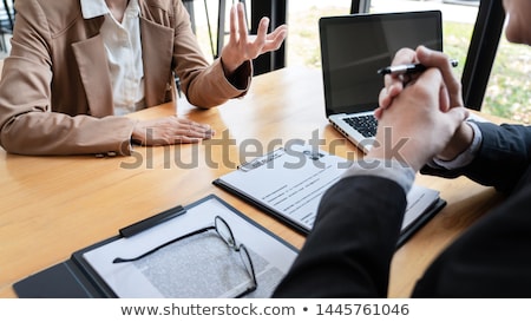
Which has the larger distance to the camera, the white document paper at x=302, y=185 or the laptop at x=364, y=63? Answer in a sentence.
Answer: Measured from the camera, the farther of the white document paper at x=302, y=185 and the laptop at x=364, y=63 is the laptop.
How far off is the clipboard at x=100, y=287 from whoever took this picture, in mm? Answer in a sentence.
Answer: Measured from the camera, the clipboard at x=100, y=287 is 575 mm away.
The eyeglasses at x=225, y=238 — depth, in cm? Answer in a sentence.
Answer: The depth of the eyeglasses at x=225, y=238 is 64.1 cm.
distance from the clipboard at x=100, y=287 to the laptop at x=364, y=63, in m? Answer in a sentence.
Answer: The actual distance between the clipboard at x=100, y=287 and the laptop at x=364, y=63 is close to 0.600 m.
